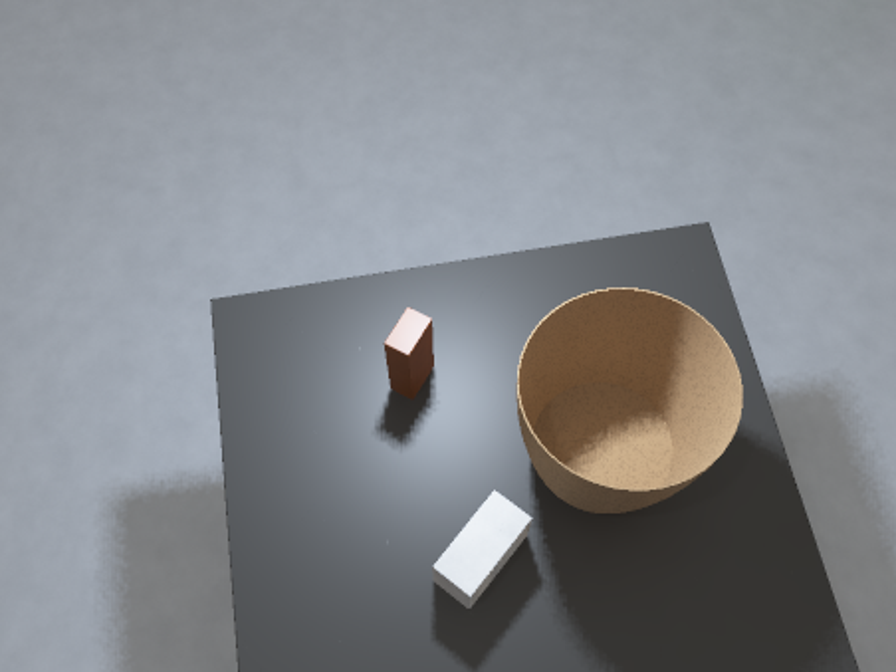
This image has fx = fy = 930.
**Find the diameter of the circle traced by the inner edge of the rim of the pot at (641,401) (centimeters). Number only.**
23.7

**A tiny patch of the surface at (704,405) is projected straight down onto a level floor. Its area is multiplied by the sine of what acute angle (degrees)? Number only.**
9

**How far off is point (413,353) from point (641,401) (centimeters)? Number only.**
31.6

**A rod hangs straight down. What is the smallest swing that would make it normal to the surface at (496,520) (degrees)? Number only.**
0

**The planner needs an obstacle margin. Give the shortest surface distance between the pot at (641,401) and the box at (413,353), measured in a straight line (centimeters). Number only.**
12.6

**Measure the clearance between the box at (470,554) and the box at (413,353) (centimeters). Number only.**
17.8

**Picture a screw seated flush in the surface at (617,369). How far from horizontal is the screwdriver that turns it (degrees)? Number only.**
14

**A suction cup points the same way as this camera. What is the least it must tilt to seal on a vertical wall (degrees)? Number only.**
63

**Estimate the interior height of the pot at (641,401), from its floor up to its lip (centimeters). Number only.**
19.1

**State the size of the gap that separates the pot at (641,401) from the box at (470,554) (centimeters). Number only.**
4.4

